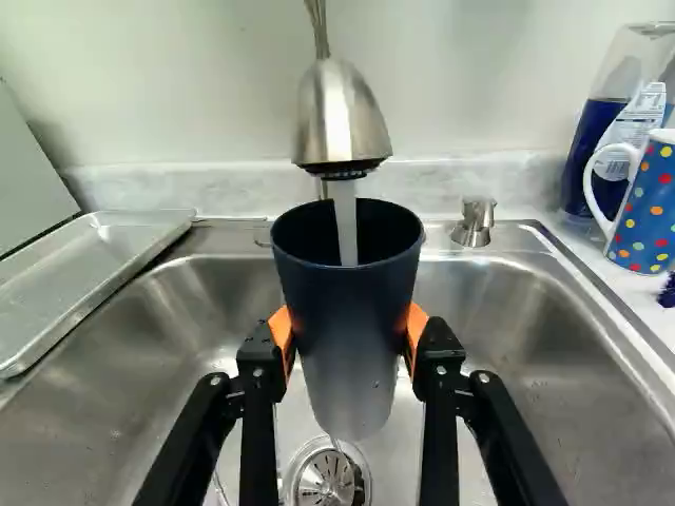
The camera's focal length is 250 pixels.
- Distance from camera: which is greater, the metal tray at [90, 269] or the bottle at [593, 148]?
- the metal tray
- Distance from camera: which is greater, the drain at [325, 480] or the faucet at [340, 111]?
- the drain
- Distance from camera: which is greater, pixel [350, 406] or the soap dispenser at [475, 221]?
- the soap dispenser at [475, 221]
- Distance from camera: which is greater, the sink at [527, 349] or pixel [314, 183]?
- pixel [314, 183]
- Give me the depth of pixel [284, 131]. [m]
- 0.408 meters
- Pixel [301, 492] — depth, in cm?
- 31.8 centimeters
